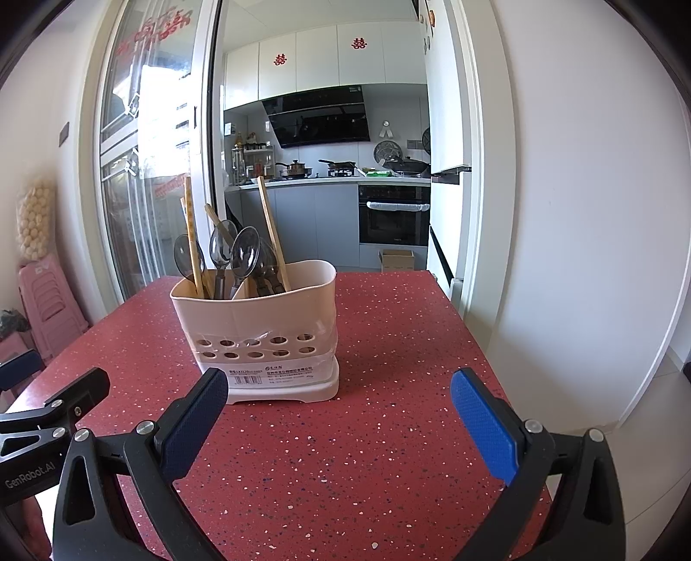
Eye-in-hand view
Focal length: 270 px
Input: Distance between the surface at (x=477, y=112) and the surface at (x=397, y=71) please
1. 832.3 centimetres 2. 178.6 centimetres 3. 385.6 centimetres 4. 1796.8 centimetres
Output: 2
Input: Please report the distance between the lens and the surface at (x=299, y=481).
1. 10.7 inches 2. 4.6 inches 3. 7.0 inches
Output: 3
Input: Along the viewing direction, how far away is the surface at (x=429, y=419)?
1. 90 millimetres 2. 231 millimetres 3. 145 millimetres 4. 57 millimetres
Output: 2
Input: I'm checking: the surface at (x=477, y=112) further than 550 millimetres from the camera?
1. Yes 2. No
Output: 2
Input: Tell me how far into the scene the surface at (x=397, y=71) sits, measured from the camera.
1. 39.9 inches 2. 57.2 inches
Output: 2
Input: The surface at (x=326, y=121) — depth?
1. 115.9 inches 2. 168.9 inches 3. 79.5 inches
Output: 3
